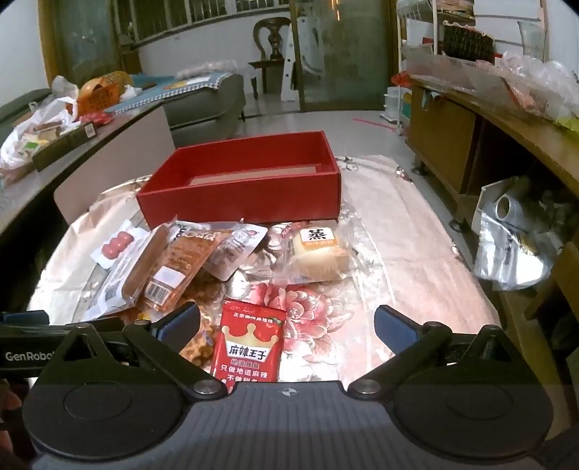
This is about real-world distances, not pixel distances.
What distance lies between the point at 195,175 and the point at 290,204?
26.3 cm

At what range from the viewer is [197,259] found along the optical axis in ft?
0.858

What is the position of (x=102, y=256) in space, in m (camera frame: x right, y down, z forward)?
(-0.283, 0.018, 0.339)

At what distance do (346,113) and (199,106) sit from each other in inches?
47.65

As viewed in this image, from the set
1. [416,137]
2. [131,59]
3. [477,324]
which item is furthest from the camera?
[131,59]

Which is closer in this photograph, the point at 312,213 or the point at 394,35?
the point at 312,213

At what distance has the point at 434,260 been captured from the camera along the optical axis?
29.5cm

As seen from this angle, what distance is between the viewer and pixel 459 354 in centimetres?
7.3

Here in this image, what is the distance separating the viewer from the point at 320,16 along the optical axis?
1.396 meters

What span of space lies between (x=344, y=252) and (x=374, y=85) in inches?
76.04

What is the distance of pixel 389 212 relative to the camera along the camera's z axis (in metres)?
0.369

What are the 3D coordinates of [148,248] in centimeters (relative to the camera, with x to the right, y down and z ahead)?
(-14.9, 0.3, 26.1)

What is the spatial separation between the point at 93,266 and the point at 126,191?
0.739ft

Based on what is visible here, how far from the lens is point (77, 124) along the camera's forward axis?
0.592 m

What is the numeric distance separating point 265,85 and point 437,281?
3.054m

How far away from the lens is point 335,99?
1.801 meters

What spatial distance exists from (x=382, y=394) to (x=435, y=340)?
1.33 inches

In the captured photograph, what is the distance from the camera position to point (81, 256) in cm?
35.5

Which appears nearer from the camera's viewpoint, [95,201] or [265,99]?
[95,201]

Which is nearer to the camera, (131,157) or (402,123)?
(131,157)

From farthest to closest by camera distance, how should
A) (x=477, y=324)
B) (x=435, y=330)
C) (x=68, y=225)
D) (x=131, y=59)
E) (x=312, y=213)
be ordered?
(x=131, y=59), (x=68, y=225), (x=312, y=213), (x=477, y=324), (x=435, y=330)

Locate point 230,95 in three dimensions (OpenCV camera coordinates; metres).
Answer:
(-0.259, -0.663, 1.045)

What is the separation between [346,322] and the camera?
0.252 meters
